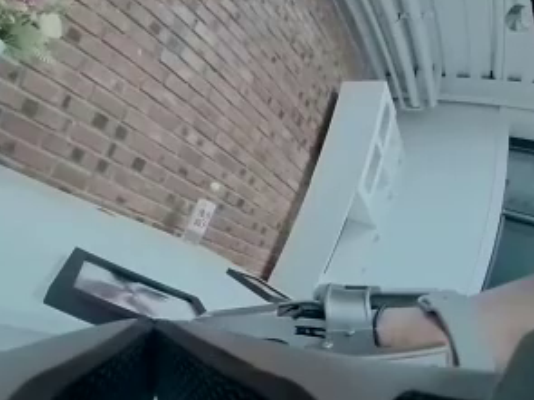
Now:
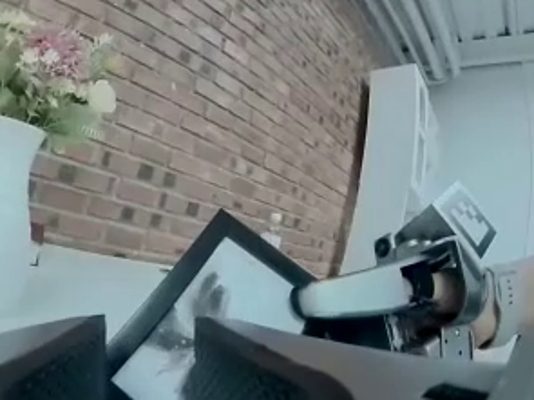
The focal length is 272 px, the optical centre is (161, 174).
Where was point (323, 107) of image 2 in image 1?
[285, 103]
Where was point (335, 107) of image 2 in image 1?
[299, 106]
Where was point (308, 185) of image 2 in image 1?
[258, 171]
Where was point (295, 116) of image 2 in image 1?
[255, 104]
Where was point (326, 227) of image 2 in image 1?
[271, 215]
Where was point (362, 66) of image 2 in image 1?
[336, 76]
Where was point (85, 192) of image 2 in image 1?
[43, 127]
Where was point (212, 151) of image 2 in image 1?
[166, 116]
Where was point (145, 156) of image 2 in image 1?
[102, 107]
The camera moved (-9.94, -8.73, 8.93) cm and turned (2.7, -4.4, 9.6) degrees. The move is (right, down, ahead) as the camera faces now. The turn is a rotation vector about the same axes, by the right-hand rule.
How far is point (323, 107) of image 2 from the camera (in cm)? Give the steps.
Same point in image 1: (285, 103)
Lens distortion: too large to triangulate
Depth by eye ≈ 112.6 cm
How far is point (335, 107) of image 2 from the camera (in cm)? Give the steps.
Same point in image 1: (299, 106)
Lens distortion: too large to triangulate
Depth by eye ≈ 118.9 cm
